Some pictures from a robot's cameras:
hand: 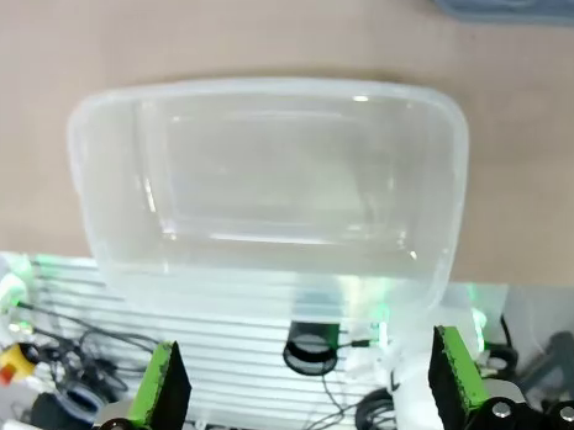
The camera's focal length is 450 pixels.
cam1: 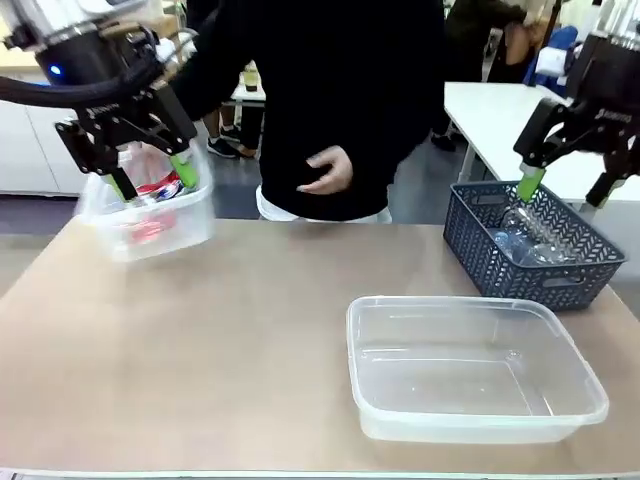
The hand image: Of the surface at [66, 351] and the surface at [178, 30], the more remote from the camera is the surface at [66, 351].
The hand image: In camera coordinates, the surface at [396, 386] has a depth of 510 millimetres.
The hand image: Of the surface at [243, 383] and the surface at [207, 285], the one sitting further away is the surface at [243, 383].
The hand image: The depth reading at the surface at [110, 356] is 825 millimetres.
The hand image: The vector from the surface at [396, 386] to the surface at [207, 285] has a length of 260 millimetres.
